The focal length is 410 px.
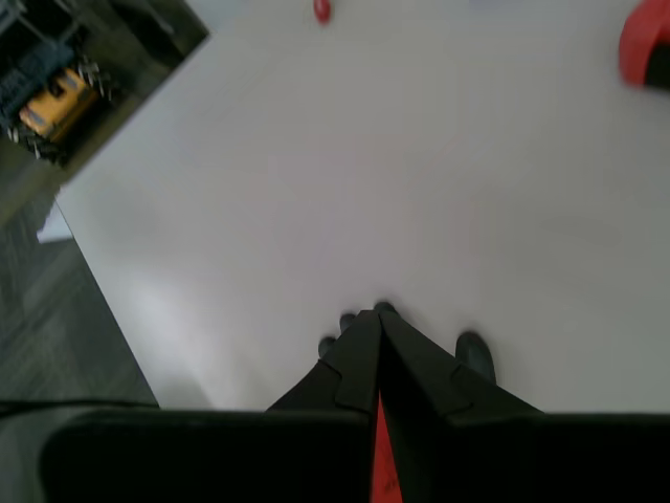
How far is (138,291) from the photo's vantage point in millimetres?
517

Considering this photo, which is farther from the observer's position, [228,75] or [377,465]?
[228,75]

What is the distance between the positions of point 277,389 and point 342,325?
0.298 feet

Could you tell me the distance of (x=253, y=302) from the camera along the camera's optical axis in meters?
0.443

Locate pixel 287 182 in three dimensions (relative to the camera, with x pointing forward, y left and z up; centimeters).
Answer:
(48.5, 6.5, 8.4)

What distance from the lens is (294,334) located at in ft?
1.338

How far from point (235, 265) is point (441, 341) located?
9.92 inches

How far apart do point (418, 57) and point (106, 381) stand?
150.5cm

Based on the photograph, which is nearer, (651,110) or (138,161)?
(651,110)

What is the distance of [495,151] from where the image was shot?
388 millimetres

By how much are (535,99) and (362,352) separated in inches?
15.78

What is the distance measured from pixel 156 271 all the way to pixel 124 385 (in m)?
1.109

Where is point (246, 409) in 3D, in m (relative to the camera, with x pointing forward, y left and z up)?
(0.398, 0.093, -0.153)

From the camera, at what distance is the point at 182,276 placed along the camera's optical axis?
1.638 feet

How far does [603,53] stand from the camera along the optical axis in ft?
1.237

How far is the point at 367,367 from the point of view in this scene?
0.072 meters

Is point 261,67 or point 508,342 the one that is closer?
point 508,342

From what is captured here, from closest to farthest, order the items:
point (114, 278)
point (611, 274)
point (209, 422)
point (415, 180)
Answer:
point (209, 422)
point (611, 274)
point (415, 180)
point (114, 278)

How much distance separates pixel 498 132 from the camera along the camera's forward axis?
0.394 meters

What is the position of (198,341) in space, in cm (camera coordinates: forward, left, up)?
(45.2, 16.0, -9.8)

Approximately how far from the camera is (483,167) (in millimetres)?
387

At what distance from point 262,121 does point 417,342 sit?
51.9 centimetres

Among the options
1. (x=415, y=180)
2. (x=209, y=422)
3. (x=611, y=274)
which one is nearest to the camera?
(x=209, y=422)
